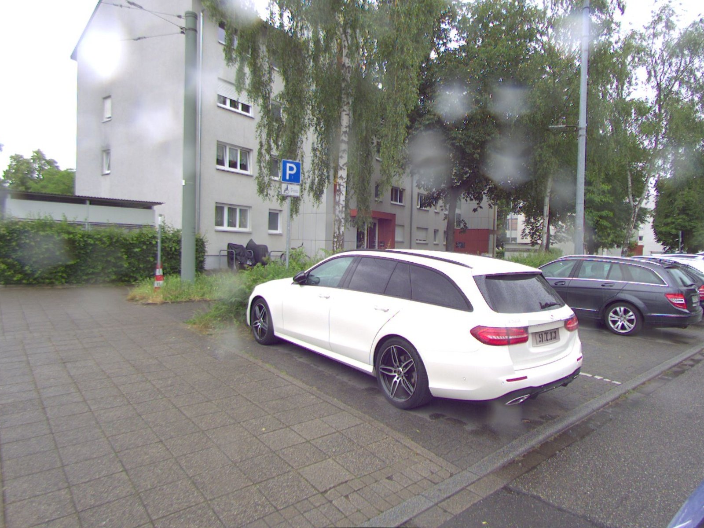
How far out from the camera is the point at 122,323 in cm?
742

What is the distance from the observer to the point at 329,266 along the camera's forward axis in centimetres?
558

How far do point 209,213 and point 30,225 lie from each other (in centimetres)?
819

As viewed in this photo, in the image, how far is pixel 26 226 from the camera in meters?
11.3

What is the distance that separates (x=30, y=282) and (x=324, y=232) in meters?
12.7

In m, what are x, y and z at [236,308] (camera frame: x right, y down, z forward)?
(-1.92, 0.72, 7.43)

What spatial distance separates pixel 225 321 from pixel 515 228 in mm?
61019

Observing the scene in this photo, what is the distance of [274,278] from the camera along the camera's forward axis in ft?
22.2

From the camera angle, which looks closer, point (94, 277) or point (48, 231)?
point (48, 231)

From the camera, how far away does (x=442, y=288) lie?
13.7 feet

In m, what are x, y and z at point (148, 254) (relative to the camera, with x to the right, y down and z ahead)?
(-5.92, -0.28, 13.00)

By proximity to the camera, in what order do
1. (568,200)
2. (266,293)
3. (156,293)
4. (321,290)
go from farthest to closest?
(568,200) → (156,293) → (266,293) → (321,290)

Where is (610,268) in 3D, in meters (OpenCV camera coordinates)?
(5.12, 0.08, 8.43)

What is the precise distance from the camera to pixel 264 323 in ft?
21.2

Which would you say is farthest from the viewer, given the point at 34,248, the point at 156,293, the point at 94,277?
the point at 94,277

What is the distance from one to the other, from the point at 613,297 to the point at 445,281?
5897 mm

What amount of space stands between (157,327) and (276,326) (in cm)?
225

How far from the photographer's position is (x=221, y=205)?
65.8 feet

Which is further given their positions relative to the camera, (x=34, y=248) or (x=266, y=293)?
(x=34, y=248)

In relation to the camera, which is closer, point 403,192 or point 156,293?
point 156,293

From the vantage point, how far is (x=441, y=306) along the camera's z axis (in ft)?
13.1

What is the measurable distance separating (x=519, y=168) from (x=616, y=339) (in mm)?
18761

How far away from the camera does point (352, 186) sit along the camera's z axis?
1520 cm
